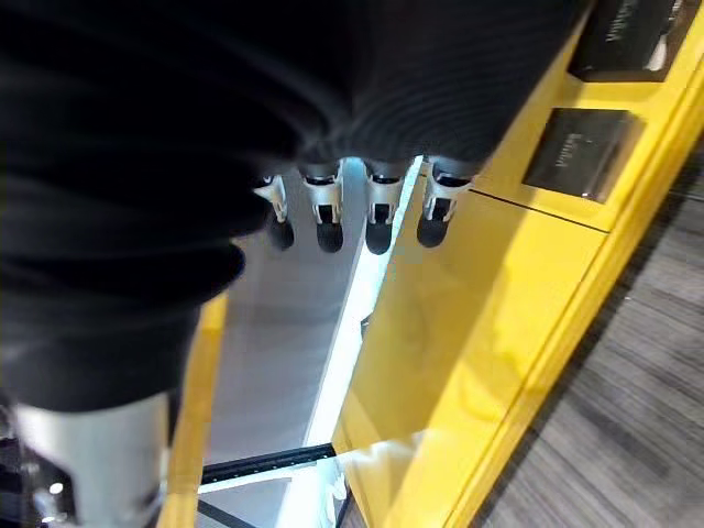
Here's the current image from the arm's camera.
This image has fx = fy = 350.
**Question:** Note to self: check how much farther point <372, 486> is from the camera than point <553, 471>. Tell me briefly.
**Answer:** Point <372, 486> sits deeper in the scene than point <553, 471>, by 21.6 centimetres.

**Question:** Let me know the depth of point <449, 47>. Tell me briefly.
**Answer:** Looking through the camera, point <449, 47> is about 6.7 centimetres away.

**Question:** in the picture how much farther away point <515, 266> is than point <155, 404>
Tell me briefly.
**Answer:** Compared with point <155, 404>, point <515, 266> is farther from the lens by 47.8 centimetres.

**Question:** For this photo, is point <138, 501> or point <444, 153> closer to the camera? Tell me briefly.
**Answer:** The nearer to the camera, of point <138, 501> and point <444, 153>, is point <138, 501>.

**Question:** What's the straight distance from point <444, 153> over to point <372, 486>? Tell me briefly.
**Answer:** In the real scene, point <444, 153> and point <372, 486> are separated by 89.1 centimetres, point to point.

